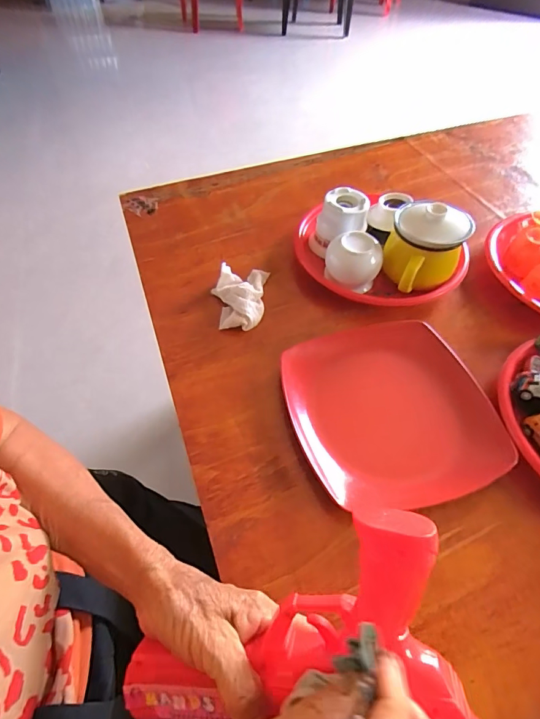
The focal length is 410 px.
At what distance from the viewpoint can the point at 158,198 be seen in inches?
27.32

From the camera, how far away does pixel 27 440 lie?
13.00 inches

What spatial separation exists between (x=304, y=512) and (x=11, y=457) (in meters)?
0.260

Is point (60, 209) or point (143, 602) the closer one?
point (143, 602)

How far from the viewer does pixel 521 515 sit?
0.411m

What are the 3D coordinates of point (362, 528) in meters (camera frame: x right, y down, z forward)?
(0.049, 0.090, 0.229)

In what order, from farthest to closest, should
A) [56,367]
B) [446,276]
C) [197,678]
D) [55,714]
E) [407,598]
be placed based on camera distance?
1. [56,367]
2. [446,276]
3. [55,714]
4. [197,678]
5. [407,598]

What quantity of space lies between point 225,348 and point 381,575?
0.336 meters

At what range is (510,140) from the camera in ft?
2.733

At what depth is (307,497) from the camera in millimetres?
414

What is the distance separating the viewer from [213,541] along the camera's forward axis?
38.5 cm

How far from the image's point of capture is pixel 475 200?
2.331ft

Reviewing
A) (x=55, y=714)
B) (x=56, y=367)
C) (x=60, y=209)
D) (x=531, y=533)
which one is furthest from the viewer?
(x=60, y=209)

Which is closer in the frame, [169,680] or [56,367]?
[169,680]

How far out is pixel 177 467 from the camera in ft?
3.375

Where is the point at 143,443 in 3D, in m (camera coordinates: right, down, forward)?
(-0.317, 0.207, 1.013)

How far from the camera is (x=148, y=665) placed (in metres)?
0.270

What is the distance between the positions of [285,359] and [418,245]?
224 mm

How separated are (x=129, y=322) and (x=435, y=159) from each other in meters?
0.878

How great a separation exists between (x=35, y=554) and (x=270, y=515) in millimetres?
202

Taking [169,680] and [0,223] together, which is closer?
[169,680]

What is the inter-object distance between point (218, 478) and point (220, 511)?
32 millimetres

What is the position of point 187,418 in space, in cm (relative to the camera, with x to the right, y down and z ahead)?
(-9.2, 6.4, 45.3)
